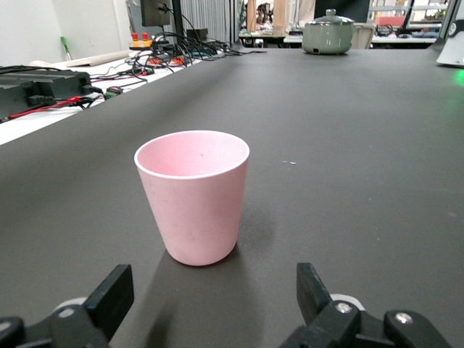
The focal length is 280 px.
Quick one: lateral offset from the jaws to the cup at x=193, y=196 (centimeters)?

1.4 centimeters left

